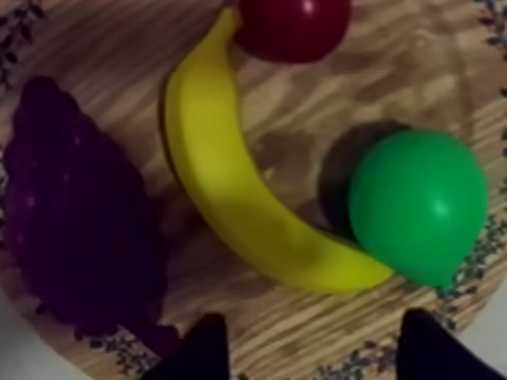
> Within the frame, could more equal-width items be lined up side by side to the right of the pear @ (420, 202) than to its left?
no
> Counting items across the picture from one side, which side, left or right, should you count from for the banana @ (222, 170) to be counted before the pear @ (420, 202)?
left
